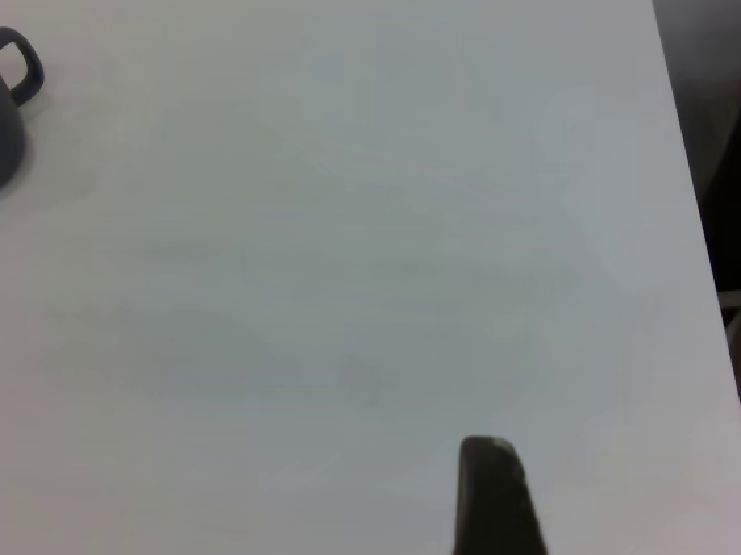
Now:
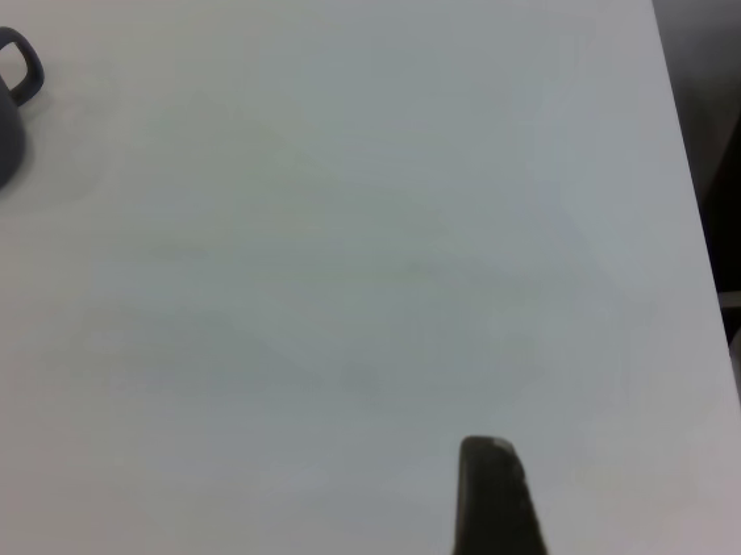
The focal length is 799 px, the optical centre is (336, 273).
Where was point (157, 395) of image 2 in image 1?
[157, 395]
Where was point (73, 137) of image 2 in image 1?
[72, 137]
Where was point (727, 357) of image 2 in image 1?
[726, 357]
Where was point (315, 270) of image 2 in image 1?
[315, 270]
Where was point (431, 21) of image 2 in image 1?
[430, 21]
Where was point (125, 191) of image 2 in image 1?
[125, 191]
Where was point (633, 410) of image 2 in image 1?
[633, 411]
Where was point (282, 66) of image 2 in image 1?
[282, 66]
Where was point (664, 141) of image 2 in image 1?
[663, 141]
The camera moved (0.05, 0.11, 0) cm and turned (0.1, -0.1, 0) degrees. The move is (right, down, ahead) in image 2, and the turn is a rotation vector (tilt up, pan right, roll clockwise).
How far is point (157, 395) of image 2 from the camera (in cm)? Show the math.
In image 1: (157, 395)
Lens distortion: small
Without the rotation = (157, 395) rotated by (-0.1, 0.1, 0) degrees = (158, 396)
Shift in x = 158 - 157 = 1 px, too small to triangulate
Depth ≈ 47.8 cm
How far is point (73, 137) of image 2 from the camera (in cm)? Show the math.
In image 1: (72, 137)
Lens distortion: small
Without the rotation = (72, 137) rotated by (-0.1, 0.1, 0) degrees = (74, 139)
Shift in y = 139 - 137 = 2 px, too small to triangulate
Depth ≈ 57.1 cm
